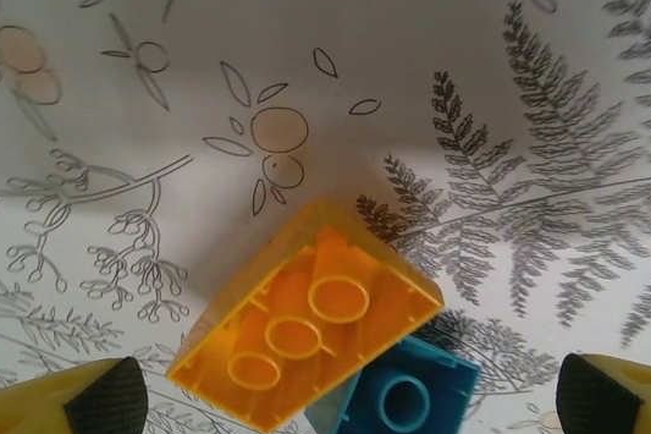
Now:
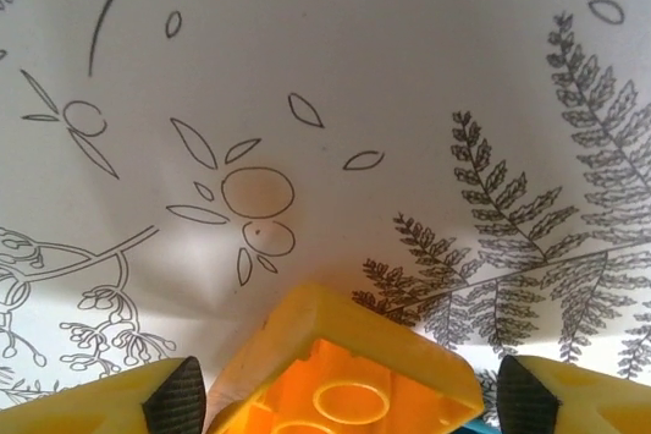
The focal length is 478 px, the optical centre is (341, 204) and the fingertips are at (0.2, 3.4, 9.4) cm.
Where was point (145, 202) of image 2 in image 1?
[187, 133]
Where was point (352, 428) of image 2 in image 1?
[334, 328]
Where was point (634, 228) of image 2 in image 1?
[567, 177]
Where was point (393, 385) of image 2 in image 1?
[375, 283]
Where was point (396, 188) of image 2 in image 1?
[387, 133]
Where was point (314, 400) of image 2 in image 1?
[308, 294]
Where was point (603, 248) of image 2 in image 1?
[544, 195]
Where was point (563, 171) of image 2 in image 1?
[514, 126]
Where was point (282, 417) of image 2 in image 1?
[277, 314]
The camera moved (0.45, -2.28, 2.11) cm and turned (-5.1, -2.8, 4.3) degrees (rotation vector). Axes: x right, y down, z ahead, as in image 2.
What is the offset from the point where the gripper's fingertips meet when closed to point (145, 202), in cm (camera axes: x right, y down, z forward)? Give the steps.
Same point in image 1: (187, 133)
Lens distortion: small
Corrected for the turn = (187, 133) rotated by (5.1, 2.8, -4.3) degrees = (204, 101)
Parallax in y = 101 − 202 = -101 px
Pixels from centre = 101 − 204 = -103 px
Depth = (focal length × move down − pixels from centre × move ahead) ÷ parallax = (478 × (-2.28) − (-103) × 2.11) ÷ (-101) = (-1089.84 − (-217.33)) ÷ (-101) = -872.51 ÷ (-101) = 8.6 cm
Right of the camera = (x − centre x) × depth ÷ focal length = (145 − 341) × 8.6 ÷ 478 = -3.5 cm
Down from the camera = (y − centre y) × depth ÷ focal length = (202 − 204) × 8.6 ÷ 478 = 0.0 cm
From the fingertips = (right, down, depth) − fingertips = (-3.5, 0.0, 8.6) − (0.2, 3.4, 9.4) = (-3.7, -3.4, -0.8) cm
Between the fingers? no
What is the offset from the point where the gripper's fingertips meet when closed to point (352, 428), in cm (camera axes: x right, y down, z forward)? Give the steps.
Same point in image 1: (334, 328)
Lens distortion: small
Corrected for the turn = (334, 328) rotated by (5.1, 2.8, -4.3) degrees = (365, 283)
Parallax in y = 283 − 428 = -145 px
Pixels from centre = 283 − 204 = 79 px
Depth = (focal length × move down − pixels from centre × move ahead) ÷ parallax = (478 × (-2.28) − 79 × 2.11) ÷ (-145) = (-1089.84 − 166.69) ÷ (-145) = -1256.53 ÷ (-145) = 8.7 cm
Right of the camera = (x − centre x) × depth ÷ focal length = (352 − 341) × 8.7 ÷ 478 = 0.2 cm
Down from the camera = (y − centre y) × depth ÷ focal length = (428 − 204) × 8.7 ÷ 478 = 4.1 cm
From the fingertips = (right, down, depth) − fingertips = (0.2, 4.1, 8.7) − (0.2, 3.4, 9.4) = (0.0, 0.7, -0.7) cm
Between the fingers? yes
